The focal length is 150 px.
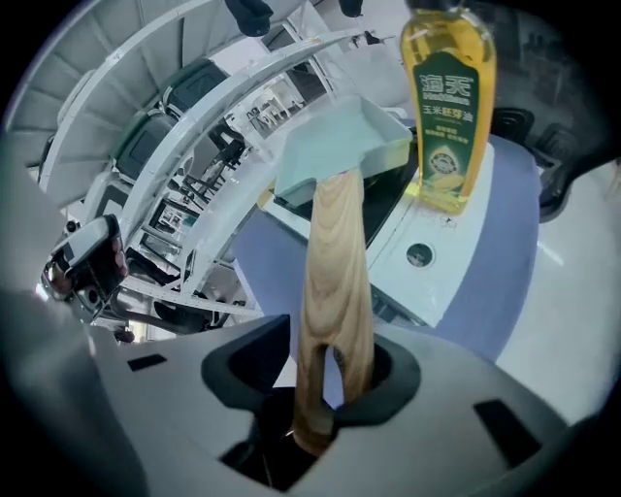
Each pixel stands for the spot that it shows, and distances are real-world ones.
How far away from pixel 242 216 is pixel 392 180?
594 millimetres

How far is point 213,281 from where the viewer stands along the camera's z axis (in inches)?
59.92

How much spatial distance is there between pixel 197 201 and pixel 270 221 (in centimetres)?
249.2

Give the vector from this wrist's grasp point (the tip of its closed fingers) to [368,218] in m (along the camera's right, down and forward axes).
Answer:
(0.071, -0.084, 0.052)

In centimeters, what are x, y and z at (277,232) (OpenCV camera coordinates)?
(-8.7, -3.5, 36.1)

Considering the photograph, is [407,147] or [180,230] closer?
[407,147]

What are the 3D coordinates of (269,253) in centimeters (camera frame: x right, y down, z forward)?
(-10.1, 1.7, 34.1)

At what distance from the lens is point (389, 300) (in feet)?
0.39

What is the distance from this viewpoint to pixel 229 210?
0.61m

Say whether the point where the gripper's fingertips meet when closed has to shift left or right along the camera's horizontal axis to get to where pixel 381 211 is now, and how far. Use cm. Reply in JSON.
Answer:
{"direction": "right", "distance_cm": 8.5}

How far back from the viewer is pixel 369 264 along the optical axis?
0.14 metres

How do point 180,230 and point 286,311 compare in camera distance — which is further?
point 180,230

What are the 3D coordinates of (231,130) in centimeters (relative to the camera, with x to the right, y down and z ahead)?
(-96.3, -139.1, 135.6)

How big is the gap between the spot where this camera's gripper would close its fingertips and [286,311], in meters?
0.16

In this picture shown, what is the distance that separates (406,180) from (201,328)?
127.2cm

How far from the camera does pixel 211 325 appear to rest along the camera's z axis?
1038 mm

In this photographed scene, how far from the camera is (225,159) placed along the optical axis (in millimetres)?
1398

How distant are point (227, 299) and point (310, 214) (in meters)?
1.59

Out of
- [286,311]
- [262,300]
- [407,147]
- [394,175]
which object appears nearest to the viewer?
[407,147]

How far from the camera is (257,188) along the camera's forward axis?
0.58 metres

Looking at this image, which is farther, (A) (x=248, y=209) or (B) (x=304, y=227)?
(A) (x=248, y=209)

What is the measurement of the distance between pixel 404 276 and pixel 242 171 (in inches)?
39.32

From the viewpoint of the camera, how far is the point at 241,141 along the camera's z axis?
1451 mm

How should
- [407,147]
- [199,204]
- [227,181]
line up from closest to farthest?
1. [407,147]
2. [227,181]
3. [199,204]

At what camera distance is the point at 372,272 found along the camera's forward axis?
5.21 inches

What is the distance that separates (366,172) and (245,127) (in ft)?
2.13

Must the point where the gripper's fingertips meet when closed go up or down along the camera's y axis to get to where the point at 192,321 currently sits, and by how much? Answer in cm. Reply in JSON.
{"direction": "down", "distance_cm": 46.5}
